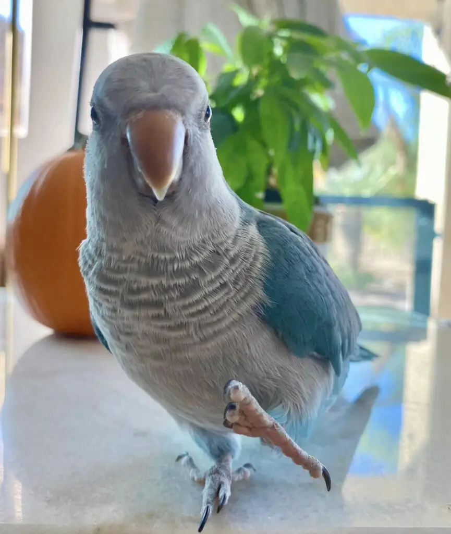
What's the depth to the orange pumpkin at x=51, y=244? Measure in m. roughly 0.536 m
